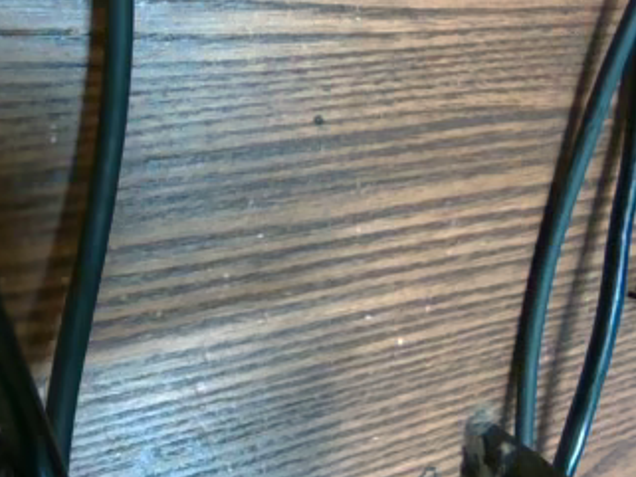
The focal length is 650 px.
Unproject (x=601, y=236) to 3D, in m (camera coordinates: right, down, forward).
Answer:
(0.067, -0.001, 0.158)

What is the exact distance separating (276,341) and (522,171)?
0.215ft

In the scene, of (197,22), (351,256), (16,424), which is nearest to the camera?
(16,424)

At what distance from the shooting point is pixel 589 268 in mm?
158

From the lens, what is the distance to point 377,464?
0.14m

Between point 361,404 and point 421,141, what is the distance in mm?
55

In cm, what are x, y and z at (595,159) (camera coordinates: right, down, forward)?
(6.4, -1.8, 15.3)

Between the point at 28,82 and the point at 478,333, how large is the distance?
0.343ft

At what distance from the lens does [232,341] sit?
4.65 inches

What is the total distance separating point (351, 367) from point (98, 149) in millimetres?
66

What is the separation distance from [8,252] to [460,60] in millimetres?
91

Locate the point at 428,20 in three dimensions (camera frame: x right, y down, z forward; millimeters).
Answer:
(21, -42, 125)

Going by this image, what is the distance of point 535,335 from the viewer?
0.488 ft

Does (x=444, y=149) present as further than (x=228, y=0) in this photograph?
Yes

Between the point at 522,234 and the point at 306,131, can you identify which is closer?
the point at 306,131

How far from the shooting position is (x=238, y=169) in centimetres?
11.2

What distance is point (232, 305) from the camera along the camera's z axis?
117 millimetres

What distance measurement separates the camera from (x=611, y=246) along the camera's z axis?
158 millimetres

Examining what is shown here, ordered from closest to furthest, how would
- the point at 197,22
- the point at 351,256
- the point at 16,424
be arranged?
1. the point at 16,424
2. the point at 197,22
3. the point at 351,256

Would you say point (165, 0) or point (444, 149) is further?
point (444, 149)

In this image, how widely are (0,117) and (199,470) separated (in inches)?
2.82

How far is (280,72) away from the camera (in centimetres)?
11.3

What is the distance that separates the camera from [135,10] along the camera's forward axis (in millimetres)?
99
